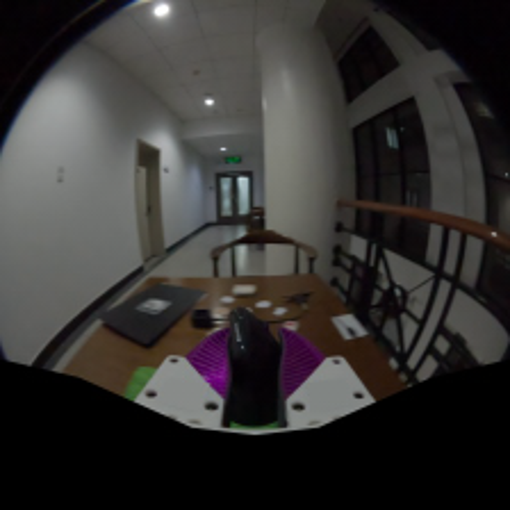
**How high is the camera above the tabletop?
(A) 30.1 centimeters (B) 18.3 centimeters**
A

